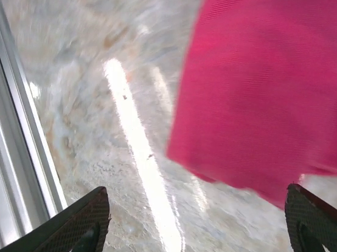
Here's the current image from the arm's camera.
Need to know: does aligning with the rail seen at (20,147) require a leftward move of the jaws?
Yes.

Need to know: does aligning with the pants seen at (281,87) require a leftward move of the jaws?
No.

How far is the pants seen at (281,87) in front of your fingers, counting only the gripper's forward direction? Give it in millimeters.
60 millimeters.

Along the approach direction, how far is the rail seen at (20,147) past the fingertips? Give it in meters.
0.13 meters.

